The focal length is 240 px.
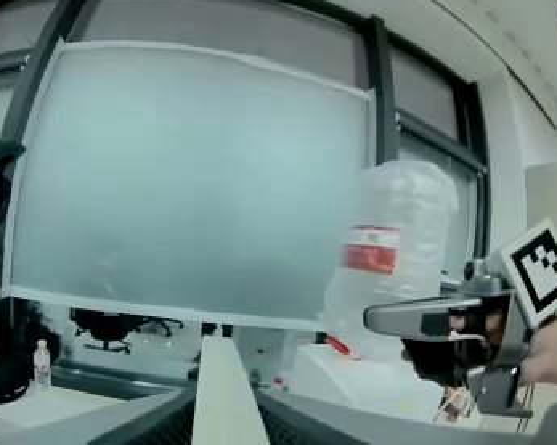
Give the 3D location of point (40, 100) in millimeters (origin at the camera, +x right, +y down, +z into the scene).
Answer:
(-1027, -642, 761)

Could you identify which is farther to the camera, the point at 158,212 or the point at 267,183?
the point at 267,183

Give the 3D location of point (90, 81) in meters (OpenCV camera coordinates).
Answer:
(-0.798, -0.702, 0.858)

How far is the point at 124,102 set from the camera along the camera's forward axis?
0.900 m

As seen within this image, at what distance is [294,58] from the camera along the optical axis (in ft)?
3.936

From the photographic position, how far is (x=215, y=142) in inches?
39.63

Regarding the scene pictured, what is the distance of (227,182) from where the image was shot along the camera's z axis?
1.005 metres

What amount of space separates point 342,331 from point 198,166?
81.2cm

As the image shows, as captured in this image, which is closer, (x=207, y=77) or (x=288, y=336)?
(x=207, y=77)

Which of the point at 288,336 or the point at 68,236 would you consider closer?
the point at 68,236

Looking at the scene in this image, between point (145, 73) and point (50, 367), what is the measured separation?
4.536ft

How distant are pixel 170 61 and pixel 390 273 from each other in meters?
1.205

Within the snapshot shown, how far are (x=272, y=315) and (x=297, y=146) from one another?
761 mm

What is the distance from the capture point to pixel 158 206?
0.906 m

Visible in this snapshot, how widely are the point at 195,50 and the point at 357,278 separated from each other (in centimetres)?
118.7

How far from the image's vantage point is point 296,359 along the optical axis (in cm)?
63.0

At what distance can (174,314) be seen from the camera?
2.884 feet

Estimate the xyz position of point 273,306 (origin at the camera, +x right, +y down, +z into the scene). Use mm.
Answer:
(-13, 361, 1021)

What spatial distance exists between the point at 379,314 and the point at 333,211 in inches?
37.84

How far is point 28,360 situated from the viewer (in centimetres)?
55.9

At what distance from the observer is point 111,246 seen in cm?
82.8
